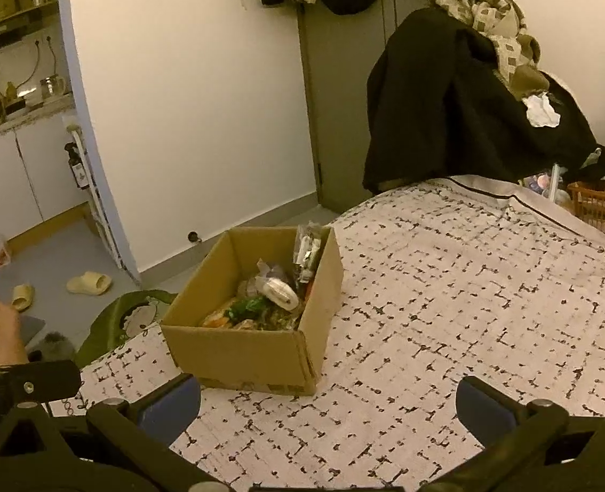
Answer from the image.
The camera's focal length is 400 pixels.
<question>How much more distant from the viewpoint is the point at (x=15, y=265) than the box at pixel (x=241, y=356) in mm?</question>
<answer>1478</answer>
<question>Checking: how far is the point at (x=65, y=25) from my camera right now in mm?</question>
<answer>1071</answer>
<question>For my depth test, please say which of the point at (x=344, y=252) and the point at (x=300, y=475) is the farther object.</question>
<answer>point at (x=344, y=252)</answer>
<question>Along the camera's optical axis, how much farther is the point at (x=126, y=65) than the point at (x=189, y=369) in mm?</question>
<answer>765</answer>
<question>please estimate depth for the point at (x=342, y=40)
In mm, please.</question>
<answer>1409</answer>
